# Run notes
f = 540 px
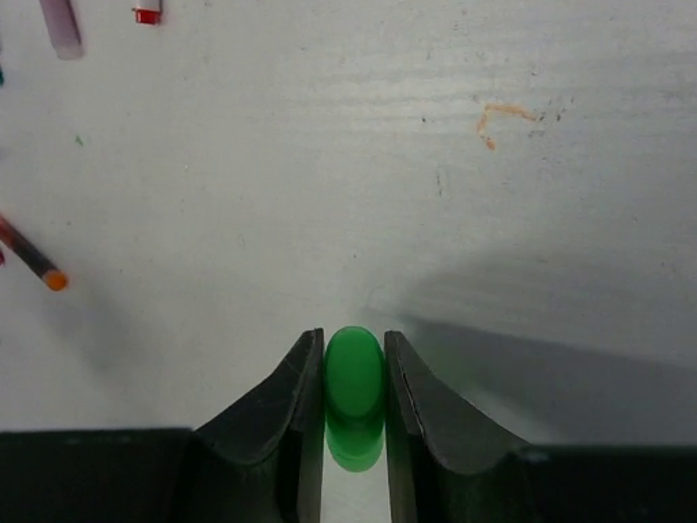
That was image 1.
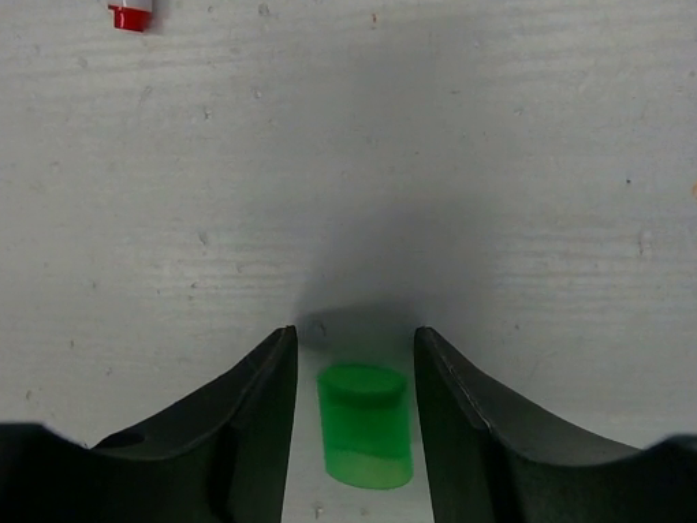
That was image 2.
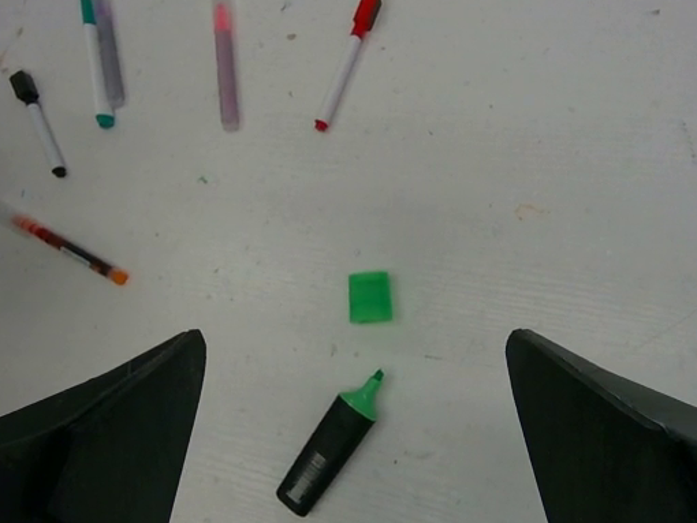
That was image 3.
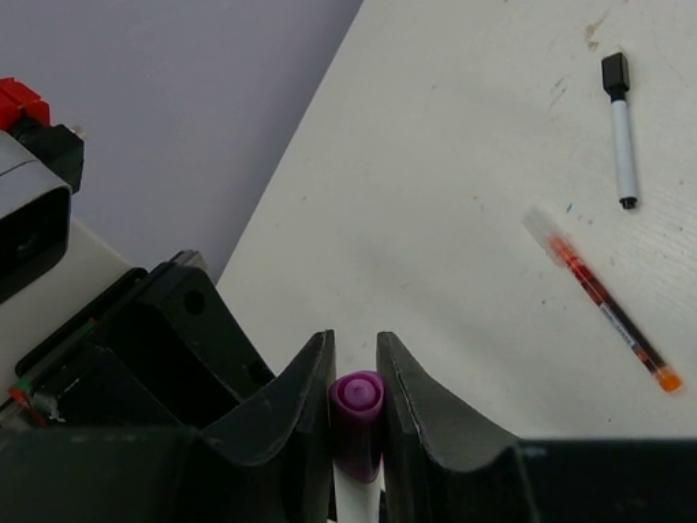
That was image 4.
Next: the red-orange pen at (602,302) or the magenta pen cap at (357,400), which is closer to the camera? The magenta pen cap
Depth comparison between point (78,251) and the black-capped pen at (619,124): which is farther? The black-capped pen at (619,124)
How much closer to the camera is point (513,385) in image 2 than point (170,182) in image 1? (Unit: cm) 7.2 centimeters
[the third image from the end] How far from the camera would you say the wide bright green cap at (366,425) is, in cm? 15.0 centimeters
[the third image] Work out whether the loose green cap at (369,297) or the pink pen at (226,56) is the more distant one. The pink pen
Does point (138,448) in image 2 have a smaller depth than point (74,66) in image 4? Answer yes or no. Yes
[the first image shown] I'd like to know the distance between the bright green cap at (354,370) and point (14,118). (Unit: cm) 29.8 centimeters
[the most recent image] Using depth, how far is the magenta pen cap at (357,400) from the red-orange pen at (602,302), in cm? 24.8 centimeters
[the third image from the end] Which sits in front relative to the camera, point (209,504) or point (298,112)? Point (209,504)
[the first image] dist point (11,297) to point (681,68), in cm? 42.6 centimeters
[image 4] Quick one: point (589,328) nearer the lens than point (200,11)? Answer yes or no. Yes
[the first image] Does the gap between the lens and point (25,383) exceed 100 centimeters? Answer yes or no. No
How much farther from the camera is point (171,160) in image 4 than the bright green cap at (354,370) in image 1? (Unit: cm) 48.6 centimeters
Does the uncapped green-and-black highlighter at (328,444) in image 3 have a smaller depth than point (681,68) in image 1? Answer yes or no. No
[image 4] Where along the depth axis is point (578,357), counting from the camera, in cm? 32.2 centimeters
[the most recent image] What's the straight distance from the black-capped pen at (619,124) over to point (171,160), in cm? 46.8 centimeters
